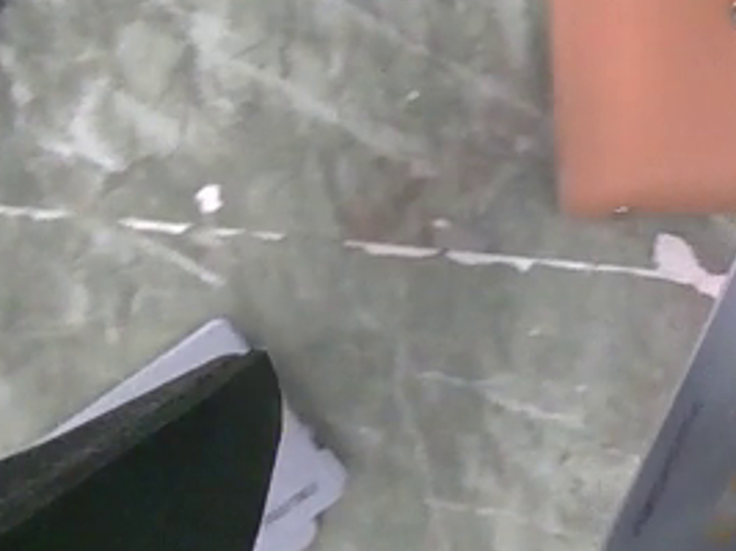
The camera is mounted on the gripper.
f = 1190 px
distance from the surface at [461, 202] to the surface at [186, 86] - 8.0 centimeters.
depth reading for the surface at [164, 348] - 33.2 centimeters.
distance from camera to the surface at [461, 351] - 32.4 centimeters.
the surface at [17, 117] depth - 34.4 centimeters.
